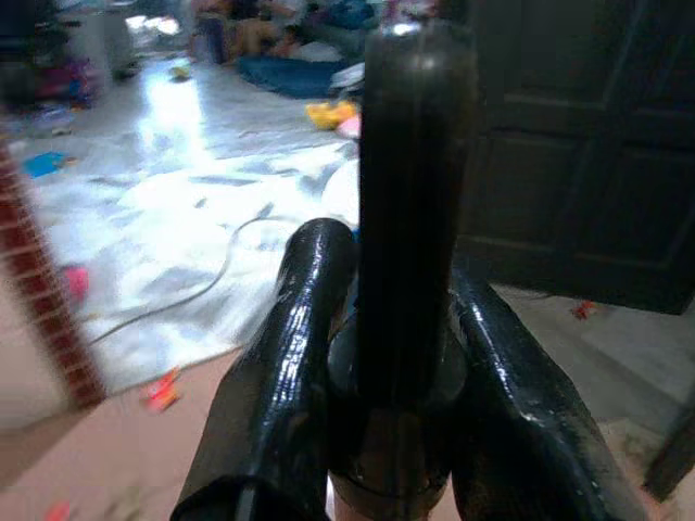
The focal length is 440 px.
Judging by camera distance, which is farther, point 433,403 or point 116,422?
point 116,422

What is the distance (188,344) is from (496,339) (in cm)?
117.3

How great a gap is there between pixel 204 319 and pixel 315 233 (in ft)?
3.95

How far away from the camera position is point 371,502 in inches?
2.89

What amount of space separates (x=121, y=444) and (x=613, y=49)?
134.4 centimetres

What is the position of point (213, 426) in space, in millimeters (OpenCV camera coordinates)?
(-19, 23, 61)

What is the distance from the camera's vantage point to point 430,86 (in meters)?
0.06

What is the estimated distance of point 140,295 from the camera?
129.1 centimetres

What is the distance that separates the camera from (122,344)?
1.12 meters

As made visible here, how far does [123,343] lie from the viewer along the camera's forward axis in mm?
1128

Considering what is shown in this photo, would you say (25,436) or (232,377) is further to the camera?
(25,436)

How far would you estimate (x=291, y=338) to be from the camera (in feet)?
0.21

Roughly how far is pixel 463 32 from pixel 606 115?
1.20 m

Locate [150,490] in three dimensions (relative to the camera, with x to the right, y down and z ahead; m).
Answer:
(-0.375, 0.431, 0.828)

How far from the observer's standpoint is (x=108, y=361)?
42.26 inches

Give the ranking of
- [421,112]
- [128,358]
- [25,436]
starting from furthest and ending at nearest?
[128,358], [25,436], [421,112]

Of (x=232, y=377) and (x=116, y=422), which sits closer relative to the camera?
(x=232, y=377)

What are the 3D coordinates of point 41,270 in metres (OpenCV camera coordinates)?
(-0.547, 0.020, 0.784)

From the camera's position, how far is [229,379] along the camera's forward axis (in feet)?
0.21

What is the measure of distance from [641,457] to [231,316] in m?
1.02

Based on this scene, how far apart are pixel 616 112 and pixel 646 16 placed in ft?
0.65

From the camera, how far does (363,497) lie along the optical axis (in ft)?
0.24

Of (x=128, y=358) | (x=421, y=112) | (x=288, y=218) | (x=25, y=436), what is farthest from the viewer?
(x=288, y=218)
